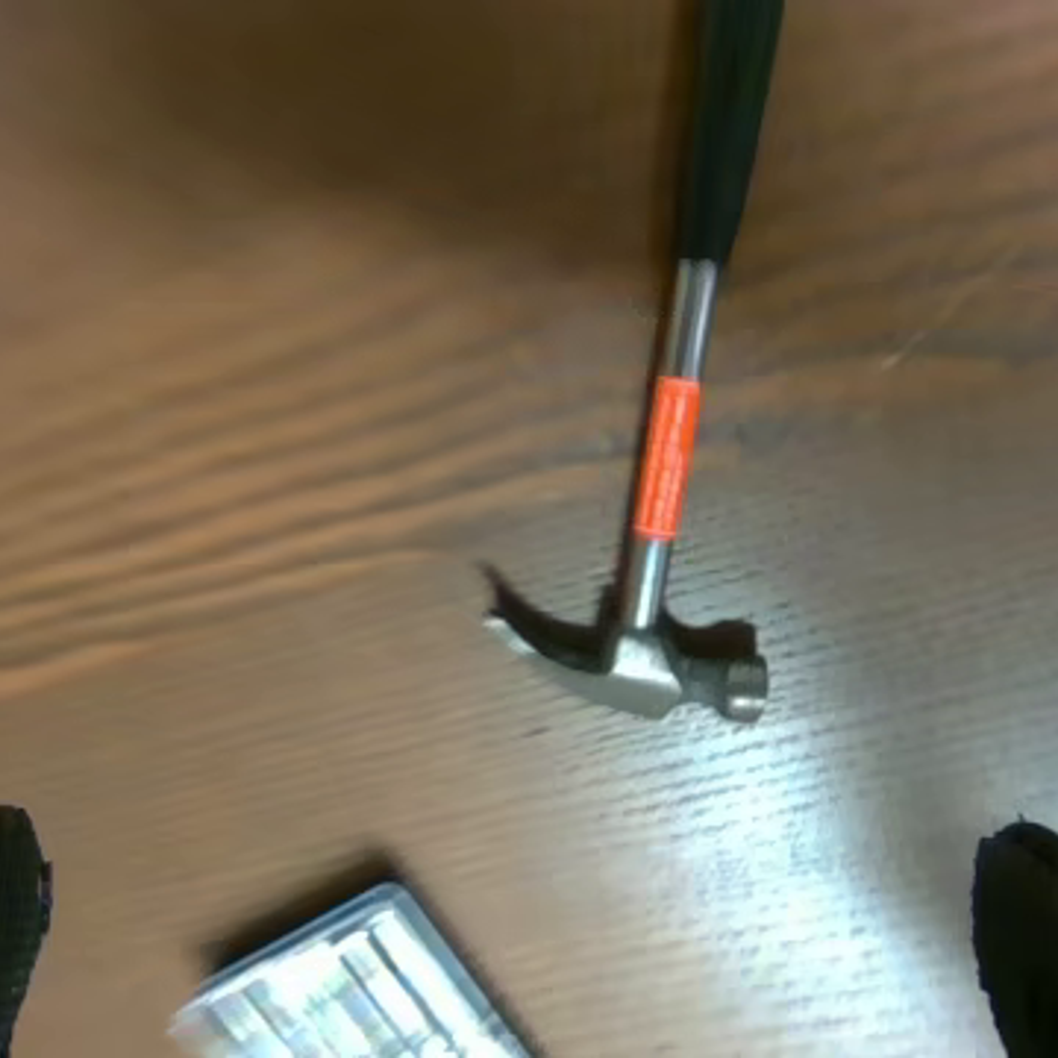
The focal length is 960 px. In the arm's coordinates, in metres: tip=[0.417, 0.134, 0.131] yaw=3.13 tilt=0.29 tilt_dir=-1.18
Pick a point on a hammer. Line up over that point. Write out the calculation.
Hammer: at (639, 662)
Going straight down, the gripper lands at: (577, 563)
Error right in the picture: about 0.015 m
Error up in the picture: about -0.022 m
Picture right, in the arm's axes = (cos(yaw), sin(yaw)) = (cos(3.13), sin(3.13)) = (-1.000, 0.012)
Picture up, in the arm's axes = (-sin(yaw), cos(yaw)) = (-0.012, -1.000)
Move = error right * picture right + error up * picture up = 0.015 * (-1.000, 0.012) + (-0.022) * (-0.012, -1.000) = (-0.015, 0.022) m
Target = tip + move = (0.417, 0.134) + (-0.015, 0.022) = (0.402, 0.156) m
Length of the move = sqrt((-0.015)^2 + 0.022^2) = 0.027 m
Lined up before moving (within 0.02 m)? 0.027 >= 0.02, so no
